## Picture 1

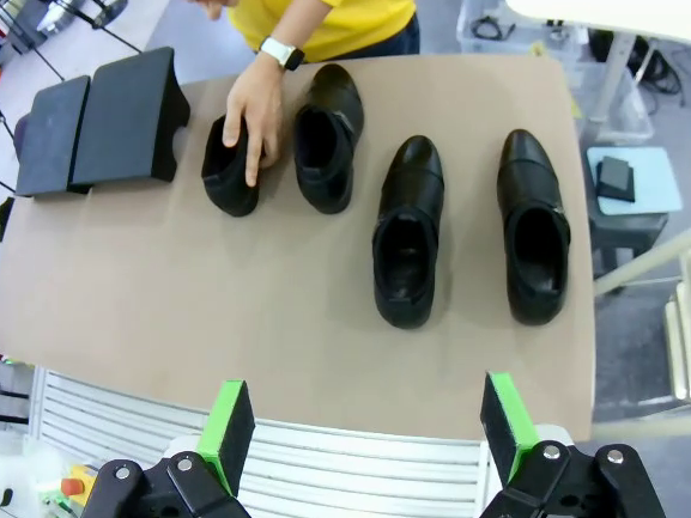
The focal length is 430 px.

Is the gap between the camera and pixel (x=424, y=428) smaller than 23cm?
No
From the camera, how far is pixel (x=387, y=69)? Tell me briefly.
Close to 68.8cm.
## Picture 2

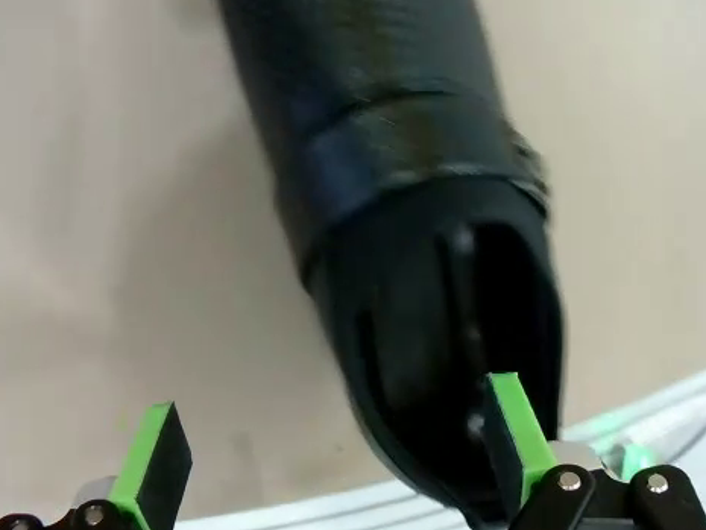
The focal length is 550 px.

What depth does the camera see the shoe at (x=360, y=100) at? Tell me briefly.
Roughly 12.7cm from the viewpoint.
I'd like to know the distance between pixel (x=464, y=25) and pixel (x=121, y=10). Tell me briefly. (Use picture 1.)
Around 270.9cm.
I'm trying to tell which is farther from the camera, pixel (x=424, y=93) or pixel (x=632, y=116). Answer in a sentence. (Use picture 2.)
It would be pixel (x=632, y=116).
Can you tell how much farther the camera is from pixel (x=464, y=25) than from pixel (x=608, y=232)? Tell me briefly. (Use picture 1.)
Close to 69.6cm.
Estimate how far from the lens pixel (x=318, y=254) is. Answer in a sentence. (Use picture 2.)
The depth is 13.2cm.
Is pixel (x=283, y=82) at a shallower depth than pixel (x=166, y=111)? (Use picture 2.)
Yes
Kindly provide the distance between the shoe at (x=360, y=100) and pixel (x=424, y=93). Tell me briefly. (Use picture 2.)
Close to 1.6cm.
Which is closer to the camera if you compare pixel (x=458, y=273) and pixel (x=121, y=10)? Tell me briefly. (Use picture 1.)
Closer: pixel (x=458, y=273)
